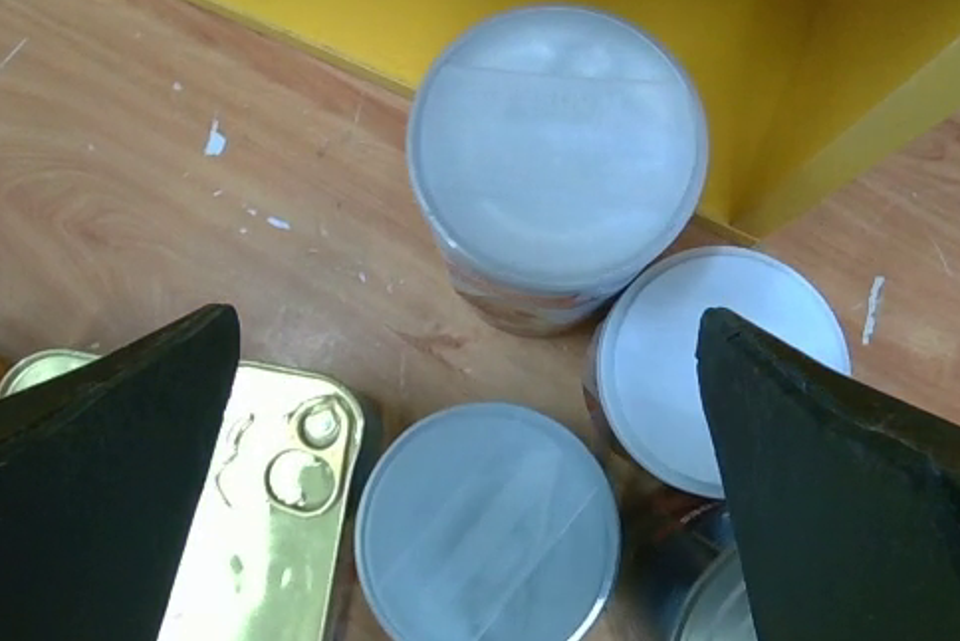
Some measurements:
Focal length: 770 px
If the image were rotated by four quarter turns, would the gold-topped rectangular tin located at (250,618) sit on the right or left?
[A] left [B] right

A

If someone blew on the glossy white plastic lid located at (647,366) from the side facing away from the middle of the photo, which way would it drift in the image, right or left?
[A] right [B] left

B

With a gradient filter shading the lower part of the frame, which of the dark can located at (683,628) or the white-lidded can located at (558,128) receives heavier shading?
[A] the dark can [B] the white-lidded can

A

